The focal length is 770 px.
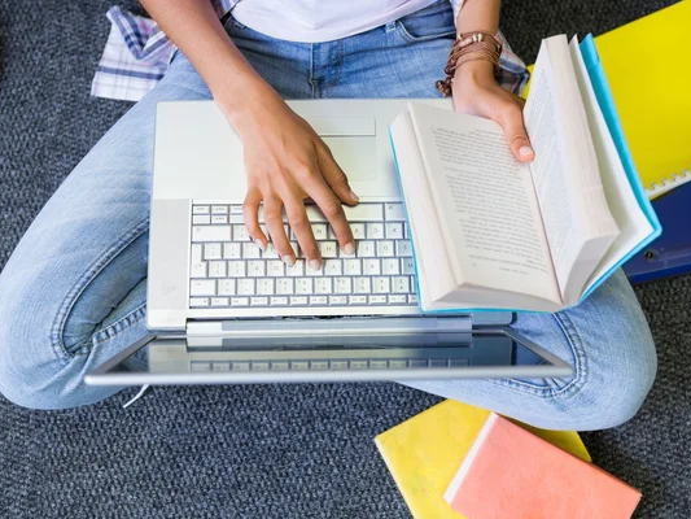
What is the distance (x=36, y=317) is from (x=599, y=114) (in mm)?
639

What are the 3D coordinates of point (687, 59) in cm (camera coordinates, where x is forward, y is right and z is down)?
(119, 53, -31)

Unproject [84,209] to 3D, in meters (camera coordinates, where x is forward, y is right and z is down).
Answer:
(0.88, -0.30, -0.06)

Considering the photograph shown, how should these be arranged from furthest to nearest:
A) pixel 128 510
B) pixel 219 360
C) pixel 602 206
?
1. pixel 128 510
2. pixel 219 360
3. pixel 602 206

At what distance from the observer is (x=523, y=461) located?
112cm

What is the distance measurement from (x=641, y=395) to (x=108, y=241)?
0.64 meters

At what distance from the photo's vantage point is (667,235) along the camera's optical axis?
3.85 ft

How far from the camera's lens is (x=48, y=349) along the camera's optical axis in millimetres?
888

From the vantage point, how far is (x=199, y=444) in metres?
1.18

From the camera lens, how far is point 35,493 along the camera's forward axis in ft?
3.81

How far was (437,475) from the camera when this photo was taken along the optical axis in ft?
3.74

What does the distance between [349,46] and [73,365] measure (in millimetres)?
509

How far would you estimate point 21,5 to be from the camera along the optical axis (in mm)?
1345

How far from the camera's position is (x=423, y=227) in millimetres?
695

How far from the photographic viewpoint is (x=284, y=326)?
0.78 metres

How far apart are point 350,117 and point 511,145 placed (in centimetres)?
19

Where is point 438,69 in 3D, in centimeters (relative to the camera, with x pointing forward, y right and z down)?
(96, 12, -24)

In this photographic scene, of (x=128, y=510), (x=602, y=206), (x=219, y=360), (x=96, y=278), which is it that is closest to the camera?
(x=602, y=206)

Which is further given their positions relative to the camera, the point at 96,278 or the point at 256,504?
the point at 256,504

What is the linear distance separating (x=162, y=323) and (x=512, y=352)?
0.35m

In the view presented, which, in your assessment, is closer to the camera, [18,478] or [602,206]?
[602,206]

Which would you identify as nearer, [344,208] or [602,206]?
[602,206]

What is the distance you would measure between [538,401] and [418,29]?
18.9 inches
